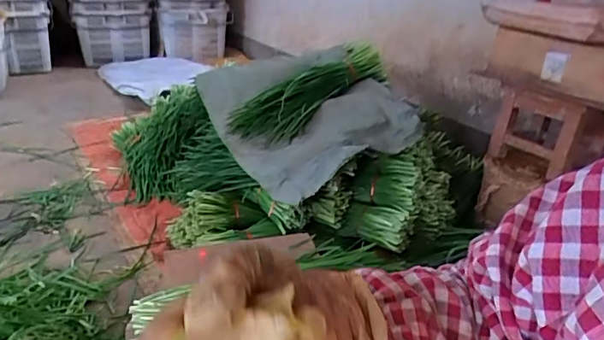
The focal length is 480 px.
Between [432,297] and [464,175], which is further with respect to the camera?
[464,175]

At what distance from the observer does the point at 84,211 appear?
141.4 centimetres

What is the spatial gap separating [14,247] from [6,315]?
468 millimetres

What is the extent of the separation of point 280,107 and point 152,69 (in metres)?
1.72

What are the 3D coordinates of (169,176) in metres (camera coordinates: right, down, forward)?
(-0.371, 0.018, 1.359)

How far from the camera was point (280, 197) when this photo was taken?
3.821 feet

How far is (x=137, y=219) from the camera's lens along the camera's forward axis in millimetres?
1386

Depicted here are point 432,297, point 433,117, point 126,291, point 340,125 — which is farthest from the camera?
point 433,117

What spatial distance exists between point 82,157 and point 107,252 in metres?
0.58

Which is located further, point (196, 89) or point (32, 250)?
point (196, 89)

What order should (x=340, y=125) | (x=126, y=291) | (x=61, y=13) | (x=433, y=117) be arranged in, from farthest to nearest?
(x=61, y=13) → (x=433, y=117) → (x=340, y=125) → (x=126, y=291)

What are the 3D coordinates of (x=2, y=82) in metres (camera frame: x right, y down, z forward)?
(-1.382, -0.404, 2.233)

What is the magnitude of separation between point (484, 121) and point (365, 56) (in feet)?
1.94

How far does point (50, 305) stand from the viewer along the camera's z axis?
3.378 ft

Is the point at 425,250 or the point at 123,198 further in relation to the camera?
the point at 123,198

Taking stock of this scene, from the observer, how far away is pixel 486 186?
1.36 meters

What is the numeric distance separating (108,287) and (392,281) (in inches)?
39.65

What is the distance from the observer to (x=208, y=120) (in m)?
1.45

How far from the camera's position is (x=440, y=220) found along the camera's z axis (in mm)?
1304

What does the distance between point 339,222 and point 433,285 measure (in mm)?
926

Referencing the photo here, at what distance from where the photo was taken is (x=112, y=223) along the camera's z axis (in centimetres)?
136.7

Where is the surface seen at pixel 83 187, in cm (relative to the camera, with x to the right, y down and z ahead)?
(-69.0, 5.5, 152.9)

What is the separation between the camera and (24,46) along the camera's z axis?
233.3 centimetres
